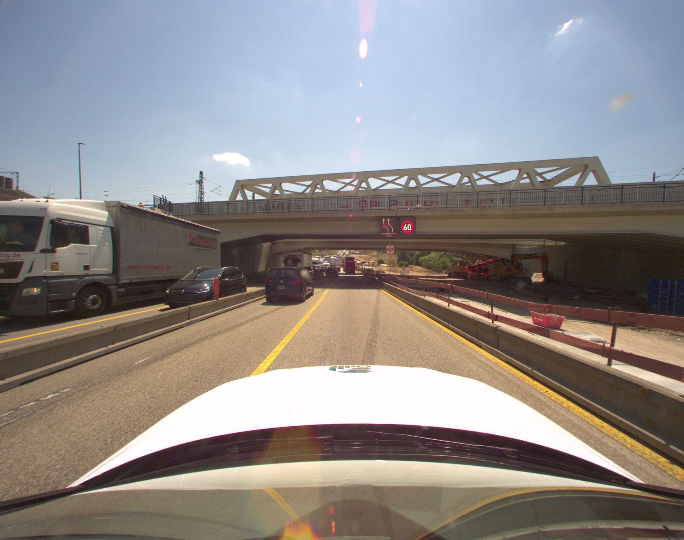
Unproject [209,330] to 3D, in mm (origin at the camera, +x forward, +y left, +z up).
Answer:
(6408, 3429, -1528)

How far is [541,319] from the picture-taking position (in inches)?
380

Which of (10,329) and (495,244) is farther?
(495,244)

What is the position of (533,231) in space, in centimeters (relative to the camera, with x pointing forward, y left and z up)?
(2057, -1502, 297)

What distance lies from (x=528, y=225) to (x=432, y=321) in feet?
61.2

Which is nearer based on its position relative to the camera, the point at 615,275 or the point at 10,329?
the point at 10,329

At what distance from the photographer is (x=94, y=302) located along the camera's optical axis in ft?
26.9

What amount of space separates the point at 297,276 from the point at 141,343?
6037mm

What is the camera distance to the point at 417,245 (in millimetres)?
51535

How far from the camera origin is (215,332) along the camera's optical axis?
6.17 m

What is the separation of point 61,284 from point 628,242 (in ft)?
122

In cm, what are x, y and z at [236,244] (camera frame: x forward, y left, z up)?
(3280, 1420, 298)

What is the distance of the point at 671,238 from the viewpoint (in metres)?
20.0

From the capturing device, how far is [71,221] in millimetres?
7544

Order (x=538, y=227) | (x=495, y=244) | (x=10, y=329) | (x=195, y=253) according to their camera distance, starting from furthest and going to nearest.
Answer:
(x=495, y=244) > (x=538, y=227) > (x=195, y=253) > (x=10, y=329)

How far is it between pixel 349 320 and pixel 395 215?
15671mm

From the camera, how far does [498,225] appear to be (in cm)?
2116

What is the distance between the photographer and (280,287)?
1060cm

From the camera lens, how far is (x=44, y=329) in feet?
21.7

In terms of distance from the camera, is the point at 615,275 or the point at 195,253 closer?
the point at 195,253

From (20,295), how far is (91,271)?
60.6 inches

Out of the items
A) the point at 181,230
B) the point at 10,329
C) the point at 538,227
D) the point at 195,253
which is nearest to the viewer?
the point at 10,329

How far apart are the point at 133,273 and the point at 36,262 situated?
2.51 meters
